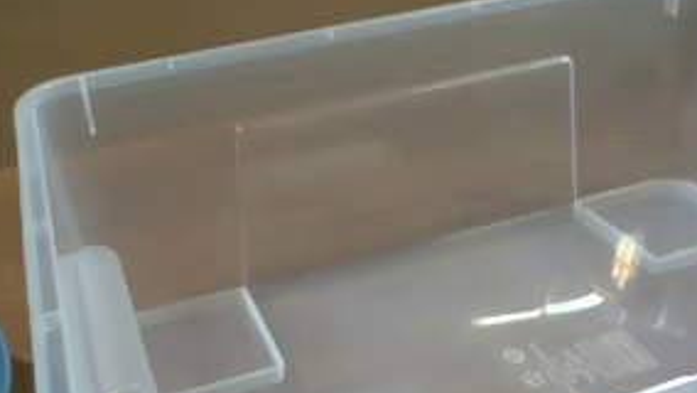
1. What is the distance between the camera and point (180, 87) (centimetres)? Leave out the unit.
36.6
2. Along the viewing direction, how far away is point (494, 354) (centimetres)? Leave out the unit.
38.1
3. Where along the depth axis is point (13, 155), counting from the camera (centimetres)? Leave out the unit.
58.5
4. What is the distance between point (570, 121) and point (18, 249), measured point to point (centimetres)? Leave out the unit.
34.0
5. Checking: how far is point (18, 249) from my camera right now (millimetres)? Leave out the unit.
482
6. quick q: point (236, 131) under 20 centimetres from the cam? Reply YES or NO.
NO
